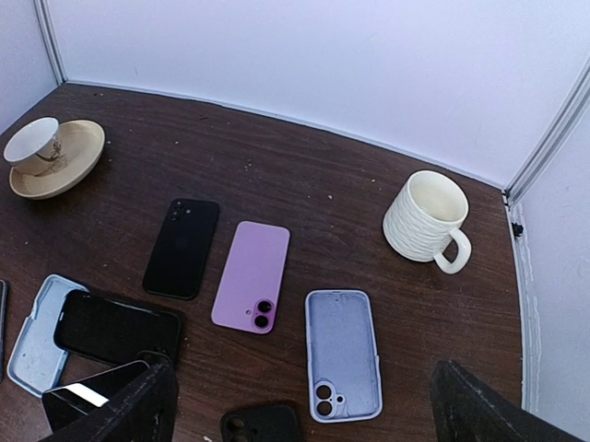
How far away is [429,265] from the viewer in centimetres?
40.9

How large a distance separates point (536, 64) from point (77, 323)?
75.8 cm

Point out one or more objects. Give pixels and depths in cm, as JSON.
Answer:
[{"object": "mug", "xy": [426, 220], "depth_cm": 35.3}, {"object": "empty lavender case", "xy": [343, 354], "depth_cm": 31.7}, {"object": "saucer", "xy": [83, 152], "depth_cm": 45.7}]

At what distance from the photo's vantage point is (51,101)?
0.57 m

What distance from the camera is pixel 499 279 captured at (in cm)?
40.4

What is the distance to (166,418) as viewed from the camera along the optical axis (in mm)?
85

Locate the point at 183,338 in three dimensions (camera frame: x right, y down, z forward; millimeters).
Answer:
(-127, 132, 311)

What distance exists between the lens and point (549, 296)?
38.4cm

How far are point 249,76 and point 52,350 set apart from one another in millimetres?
550

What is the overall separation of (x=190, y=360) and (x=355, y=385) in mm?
177

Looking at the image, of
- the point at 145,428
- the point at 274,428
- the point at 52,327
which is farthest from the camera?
the point at 52,327

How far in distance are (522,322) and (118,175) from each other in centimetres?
66.4

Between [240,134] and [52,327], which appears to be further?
[240,134]

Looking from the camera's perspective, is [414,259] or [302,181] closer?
[414,259]

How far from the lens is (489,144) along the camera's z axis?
20.16 inches

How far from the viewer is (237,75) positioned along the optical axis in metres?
0.56

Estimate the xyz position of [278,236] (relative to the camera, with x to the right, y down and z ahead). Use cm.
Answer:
(-2.6, 2.3, 40.3)

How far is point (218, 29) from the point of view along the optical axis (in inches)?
19.29
